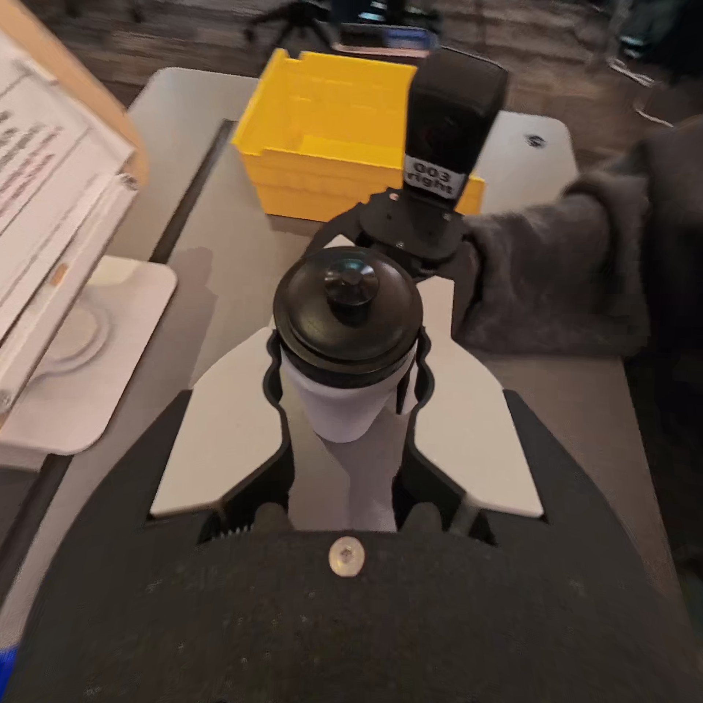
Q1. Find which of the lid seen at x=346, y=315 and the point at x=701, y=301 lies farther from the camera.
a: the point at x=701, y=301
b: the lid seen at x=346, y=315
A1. a: the point at x=701, y=301

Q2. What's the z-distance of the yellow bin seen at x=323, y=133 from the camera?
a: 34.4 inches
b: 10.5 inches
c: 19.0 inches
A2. c: 19.0 inches

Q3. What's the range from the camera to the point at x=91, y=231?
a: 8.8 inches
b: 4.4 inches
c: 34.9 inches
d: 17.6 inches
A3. a: 8.8 inches

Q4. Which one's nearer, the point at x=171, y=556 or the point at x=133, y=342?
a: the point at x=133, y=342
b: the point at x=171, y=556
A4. b: the point at x=171, y=556

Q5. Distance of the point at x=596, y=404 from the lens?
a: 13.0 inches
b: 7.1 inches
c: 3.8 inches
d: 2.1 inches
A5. a: 13.0 inches

